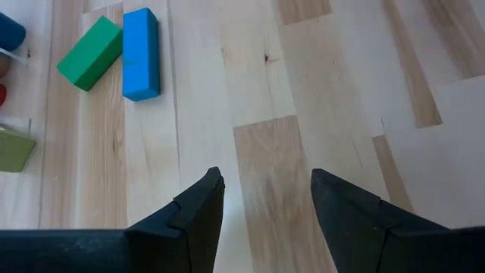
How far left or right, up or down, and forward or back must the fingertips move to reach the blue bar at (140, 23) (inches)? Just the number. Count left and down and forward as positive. (4, -3, 5)
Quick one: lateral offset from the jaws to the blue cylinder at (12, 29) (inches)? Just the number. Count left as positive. 9
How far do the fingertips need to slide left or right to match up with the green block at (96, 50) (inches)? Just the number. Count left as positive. 5
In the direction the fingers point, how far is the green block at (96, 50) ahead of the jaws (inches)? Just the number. 5
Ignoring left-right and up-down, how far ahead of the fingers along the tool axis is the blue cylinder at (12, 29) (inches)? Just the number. 6
